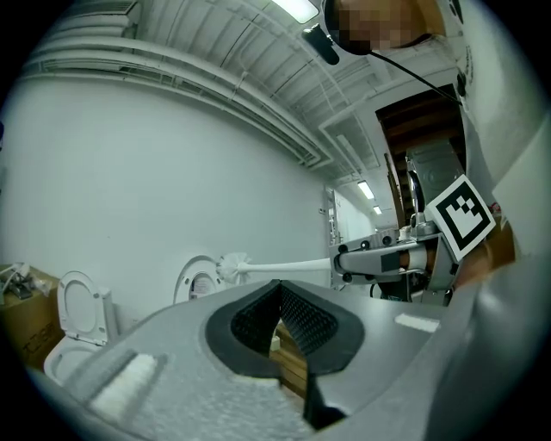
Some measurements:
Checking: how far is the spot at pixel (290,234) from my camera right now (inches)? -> The depth of the spot at pixel (290,234) is 63.7 in.
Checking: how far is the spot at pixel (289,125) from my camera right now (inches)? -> The depth of the spot at pixel (289,125) is 55.4 in.
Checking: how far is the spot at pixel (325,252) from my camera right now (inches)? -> The depth of the spot at pixel (325,252) is 84.1 in.
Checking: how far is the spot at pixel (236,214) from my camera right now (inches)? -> The depth of the spot at pixel (236,214) is 46.1 in.
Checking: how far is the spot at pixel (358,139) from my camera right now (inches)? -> The depth of the spot at pixel (358,139) is 67.1 in.
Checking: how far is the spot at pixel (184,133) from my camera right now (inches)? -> The depth of the spot at pixel (184,133) is 36.5 in.
